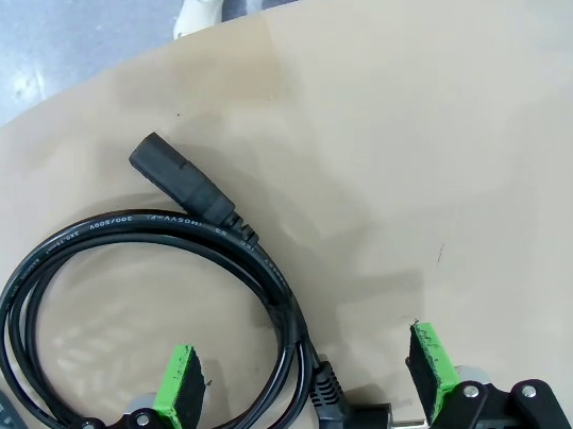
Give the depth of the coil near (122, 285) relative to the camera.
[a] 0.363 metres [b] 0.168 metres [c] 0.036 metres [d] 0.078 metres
[b]
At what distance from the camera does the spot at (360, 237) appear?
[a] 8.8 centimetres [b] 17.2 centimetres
[b]
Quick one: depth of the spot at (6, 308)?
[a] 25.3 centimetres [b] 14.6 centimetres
[b]
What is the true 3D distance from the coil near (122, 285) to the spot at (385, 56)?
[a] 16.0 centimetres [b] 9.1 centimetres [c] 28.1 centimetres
[a]
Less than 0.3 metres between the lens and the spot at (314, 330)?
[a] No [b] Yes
[b]
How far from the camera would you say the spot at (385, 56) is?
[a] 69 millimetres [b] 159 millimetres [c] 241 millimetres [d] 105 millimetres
[b]
